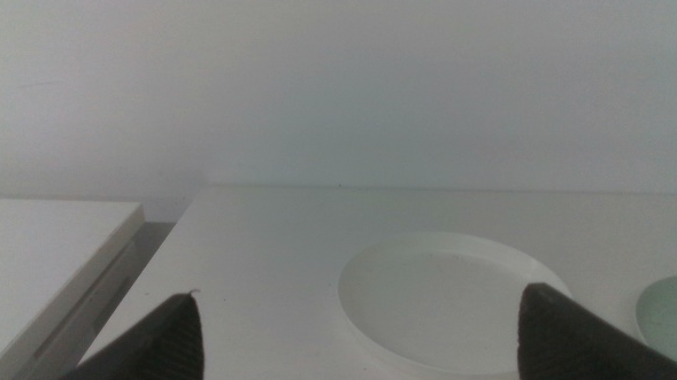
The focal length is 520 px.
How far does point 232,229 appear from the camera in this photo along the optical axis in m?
0.547

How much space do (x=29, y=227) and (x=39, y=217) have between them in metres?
0.024

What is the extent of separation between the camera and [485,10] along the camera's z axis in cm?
54.8

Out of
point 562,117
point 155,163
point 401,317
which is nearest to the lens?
point 401,317

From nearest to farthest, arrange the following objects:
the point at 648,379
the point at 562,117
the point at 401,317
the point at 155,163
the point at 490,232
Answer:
the point at 648,379 < the point at 401,317 < the point at 490,232 < the point at 562,117 < the point at 155,163

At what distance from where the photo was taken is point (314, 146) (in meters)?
0.623

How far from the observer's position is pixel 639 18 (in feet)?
1.775

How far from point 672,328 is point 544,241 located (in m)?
0.148

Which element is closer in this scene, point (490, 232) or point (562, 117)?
point (490, 232)

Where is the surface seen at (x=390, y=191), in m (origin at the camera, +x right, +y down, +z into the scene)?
(0.063, 0.001, 0.634)

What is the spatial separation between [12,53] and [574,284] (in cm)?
63.7

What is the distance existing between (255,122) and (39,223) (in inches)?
9.97

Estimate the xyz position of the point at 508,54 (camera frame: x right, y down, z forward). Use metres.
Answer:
(0.185, -0.148, 0.565)

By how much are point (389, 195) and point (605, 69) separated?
0.274 meters

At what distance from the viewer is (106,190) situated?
0.666m

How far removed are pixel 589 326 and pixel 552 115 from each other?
0.547 m

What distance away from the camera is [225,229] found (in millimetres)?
547

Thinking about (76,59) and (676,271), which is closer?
(676,271)

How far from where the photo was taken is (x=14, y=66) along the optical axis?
1.979 feet

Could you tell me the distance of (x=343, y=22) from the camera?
1.843ft

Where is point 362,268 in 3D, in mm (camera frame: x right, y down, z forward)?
(22, 71, 468)

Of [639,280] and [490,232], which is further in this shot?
[490,232]

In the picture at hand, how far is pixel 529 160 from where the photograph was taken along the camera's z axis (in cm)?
61.5
